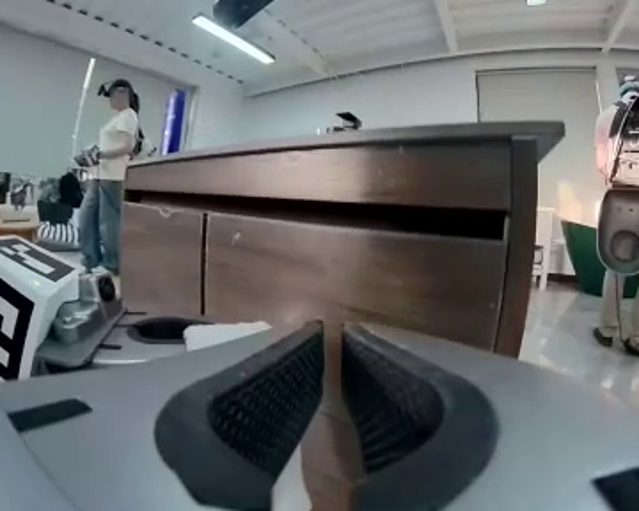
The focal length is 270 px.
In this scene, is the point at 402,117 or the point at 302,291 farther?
the point at 402,117

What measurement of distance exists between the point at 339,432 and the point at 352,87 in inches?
169.70

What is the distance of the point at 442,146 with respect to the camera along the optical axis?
18.8 cm

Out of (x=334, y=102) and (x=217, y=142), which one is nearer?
(x=334, y=102)

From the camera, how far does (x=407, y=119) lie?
10.672 feet

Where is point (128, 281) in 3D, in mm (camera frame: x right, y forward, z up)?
(-454, 586, -81)

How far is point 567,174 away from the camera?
2405mm

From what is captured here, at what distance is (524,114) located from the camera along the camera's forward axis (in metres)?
2.497

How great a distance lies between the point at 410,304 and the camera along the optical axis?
226 mm

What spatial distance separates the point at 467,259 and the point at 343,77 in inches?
173.90

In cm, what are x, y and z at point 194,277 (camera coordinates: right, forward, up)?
(-19.3, 40.7, -4.0)

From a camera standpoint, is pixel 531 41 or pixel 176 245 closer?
pixel 176 245

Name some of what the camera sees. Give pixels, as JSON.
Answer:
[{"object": "standing person", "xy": [613, 304]}]

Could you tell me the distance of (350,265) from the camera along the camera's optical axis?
0.254 m

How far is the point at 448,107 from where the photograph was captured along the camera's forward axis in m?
2.932

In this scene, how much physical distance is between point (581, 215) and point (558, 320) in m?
1.820

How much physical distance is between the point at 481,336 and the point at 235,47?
4.532 metres

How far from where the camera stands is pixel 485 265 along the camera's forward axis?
18.7 centimetres
